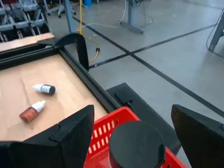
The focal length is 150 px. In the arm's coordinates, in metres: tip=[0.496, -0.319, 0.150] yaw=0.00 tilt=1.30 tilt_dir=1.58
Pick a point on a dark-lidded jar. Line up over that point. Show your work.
Dark-lidded jar: pixel (136, 140)
Spot straight below the gripper: (131, 133)
Offset right in the picture ≈ 0.004 m
Offset up in the picture ≈ -0.006 m
Picture right, in the arm's axes = (cos(yaw), sin(yaw)) = (cos(0.00), sin(0.00)) = (1.000, 0.000)
Picture up, in the arm's axes = (-sin(yaw), cos(yaw)) = (0.000, 1.000)
Move = offset right × picture right + offset up × picture up = 0.004 × (1.000, 0.000) + (-0.006) × (0.000, 1.000) = (0.004, -0.006) m
Target = tip + move = (0.496, -0.319) + (0.004, -0.006) = (0.500, -0.325) m
Length of the move = √(0.004² + (-0.006)²) = 0.007 m
Already lined up (within 0.02 m)? 0.007 < 0.02, so yes
